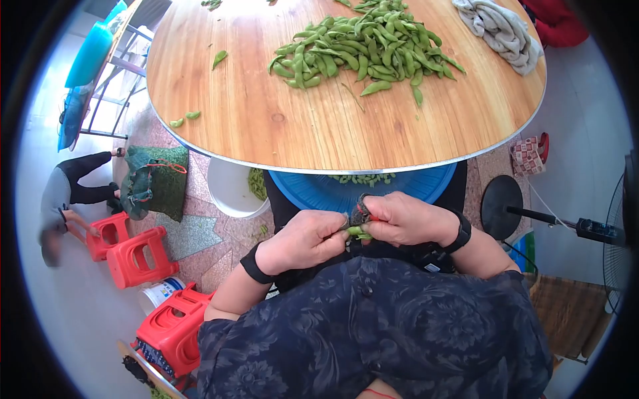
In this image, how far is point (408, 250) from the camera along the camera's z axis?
0.984ft

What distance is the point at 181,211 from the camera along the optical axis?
115.9 cm

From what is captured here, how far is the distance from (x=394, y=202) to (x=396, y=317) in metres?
0.134

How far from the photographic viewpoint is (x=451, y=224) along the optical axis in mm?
234

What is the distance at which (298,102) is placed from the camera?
0.256 metres

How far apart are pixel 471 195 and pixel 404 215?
38.35 inches

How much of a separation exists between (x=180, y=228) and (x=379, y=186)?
1370 mm

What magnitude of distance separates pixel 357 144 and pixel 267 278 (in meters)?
0.220

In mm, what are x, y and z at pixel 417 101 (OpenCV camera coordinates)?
(121, -135, 231)

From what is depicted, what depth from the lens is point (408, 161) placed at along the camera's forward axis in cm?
24.4

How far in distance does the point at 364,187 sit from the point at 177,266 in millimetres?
1551

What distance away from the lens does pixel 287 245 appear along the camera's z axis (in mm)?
250

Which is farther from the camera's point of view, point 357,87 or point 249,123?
point 249,123

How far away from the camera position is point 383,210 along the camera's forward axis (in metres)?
0.244

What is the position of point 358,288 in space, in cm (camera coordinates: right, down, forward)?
(3.3, 9.4, 20.4)

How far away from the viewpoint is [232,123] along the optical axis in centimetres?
27.0

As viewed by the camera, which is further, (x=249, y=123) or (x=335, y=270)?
(x=249, y=123)

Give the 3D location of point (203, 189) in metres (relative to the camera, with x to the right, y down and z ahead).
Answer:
(-0.784, -0.075, 1.122)

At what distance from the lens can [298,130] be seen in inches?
10.20

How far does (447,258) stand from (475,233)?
5.7cm
